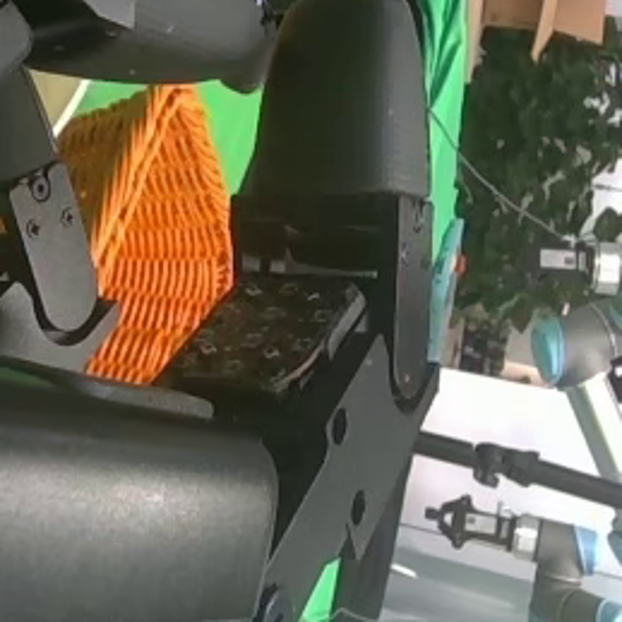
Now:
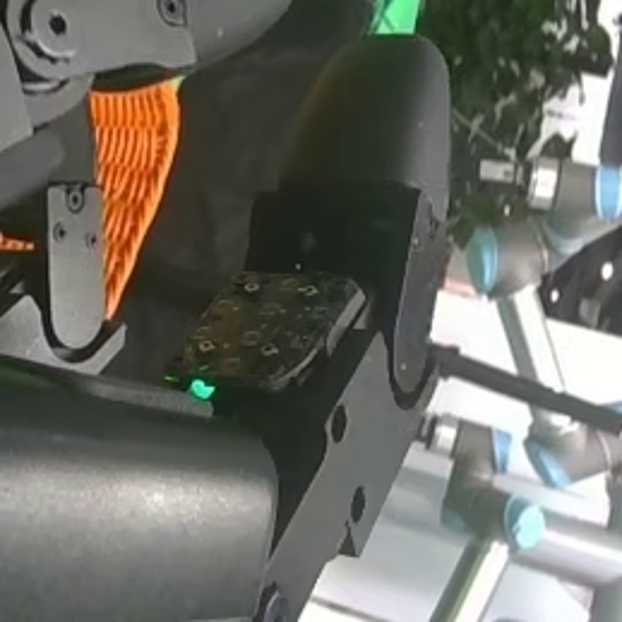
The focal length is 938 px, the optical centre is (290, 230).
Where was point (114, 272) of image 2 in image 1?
hidden
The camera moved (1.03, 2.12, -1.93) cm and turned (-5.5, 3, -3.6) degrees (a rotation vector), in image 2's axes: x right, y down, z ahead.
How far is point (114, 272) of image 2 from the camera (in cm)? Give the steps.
In image 1: hidden, so can't triangulate
Depth by eye ≈ 53.6 cm
